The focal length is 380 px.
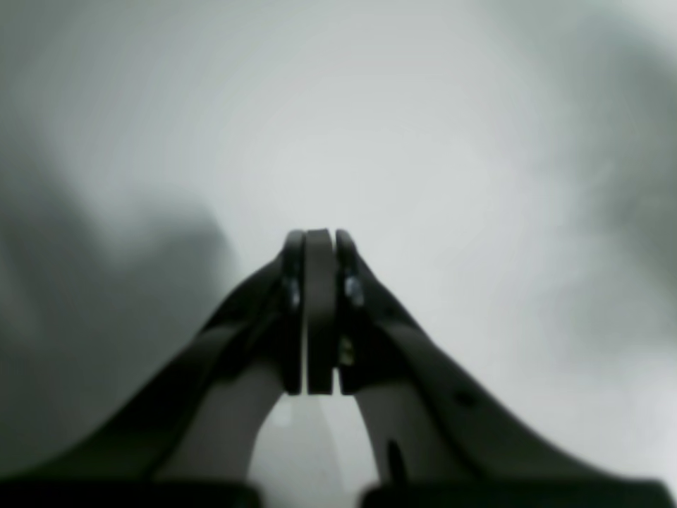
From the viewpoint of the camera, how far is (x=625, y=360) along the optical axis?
0.169 meters

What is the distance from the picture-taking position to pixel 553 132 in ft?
0.610

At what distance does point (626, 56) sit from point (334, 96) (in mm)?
137

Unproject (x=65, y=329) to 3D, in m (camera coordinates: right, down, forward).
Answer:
(-0.159, 0.044, 0.211)

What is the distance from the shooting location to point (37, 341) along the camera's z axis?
0.695 feet

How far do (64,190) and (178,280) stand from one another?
0.095m

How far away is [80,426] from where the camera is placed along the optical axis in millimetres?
202

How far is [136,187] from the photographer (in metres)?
0.214

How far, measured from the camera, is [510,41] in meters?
0.193

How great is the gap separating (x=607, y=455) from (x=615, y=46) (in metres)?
0.184

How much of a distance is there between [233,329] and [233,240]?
13.5 cm

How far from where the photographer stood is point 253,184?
204 mm

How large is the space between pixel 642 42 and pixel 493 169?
0.089 m

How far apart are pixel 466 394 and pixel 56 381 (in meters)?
0.239

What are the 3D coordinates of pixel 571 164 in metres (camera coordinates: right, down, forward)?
(0.107, -0.041, 0.183)

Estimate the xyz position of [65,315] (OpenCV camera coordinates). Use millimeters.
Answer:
(-159, 36, 212)

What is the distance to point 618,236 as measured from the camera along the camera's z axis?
177mm

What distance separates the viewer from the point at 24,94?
0.764ft
